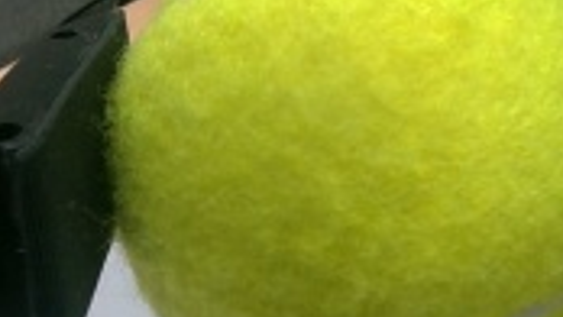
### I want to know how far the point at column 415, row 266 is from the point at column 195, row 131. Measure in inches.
approx 1.2 in

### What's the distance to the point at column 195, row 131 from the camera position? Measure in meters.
Somewhere near 0.082 m.

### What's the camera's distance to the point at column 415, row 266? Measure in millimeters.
The point at column 415, row 266 sits about 76 mm away.

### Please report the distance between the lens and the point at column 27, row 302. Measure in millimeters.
Estimated at 83 mm.

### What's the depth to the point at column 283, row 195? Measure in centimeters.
Estimated at 7.8 cm.

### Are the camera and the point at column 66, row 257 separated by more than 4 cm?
yes

